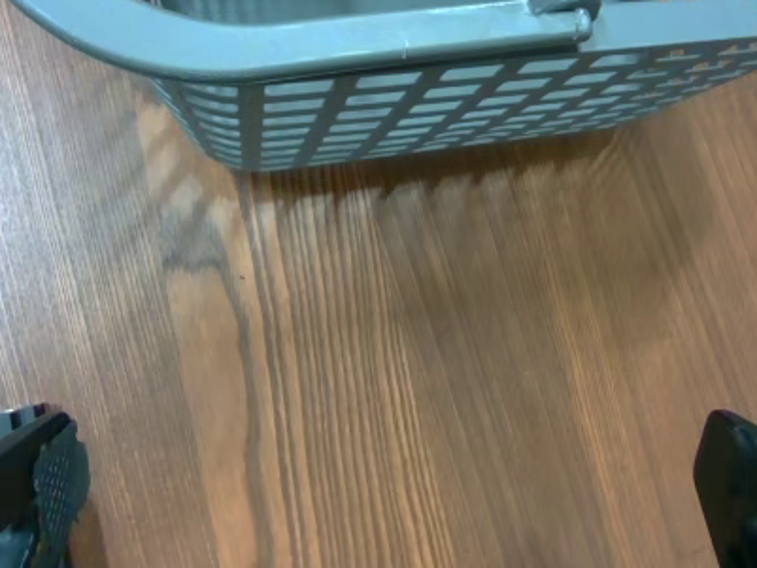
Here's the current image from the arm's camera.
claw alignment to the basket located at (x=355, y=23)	1 centimetre to the left / 5 centimetres up
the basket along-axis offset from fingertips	11 centimetres
